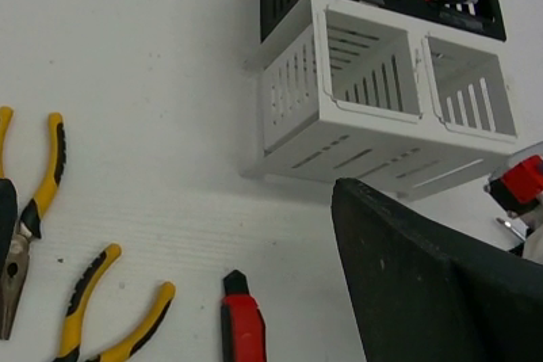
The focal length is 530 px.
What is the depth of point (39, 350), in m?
0.359
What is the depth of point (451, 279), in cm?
8.2
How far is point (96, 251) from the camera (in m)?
0.395
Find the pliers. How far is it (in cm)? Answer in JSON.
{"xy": [29, 231], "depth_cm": 37.5}
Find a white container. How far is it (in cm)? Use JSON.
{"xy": [381, 96], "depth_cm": 42.4}
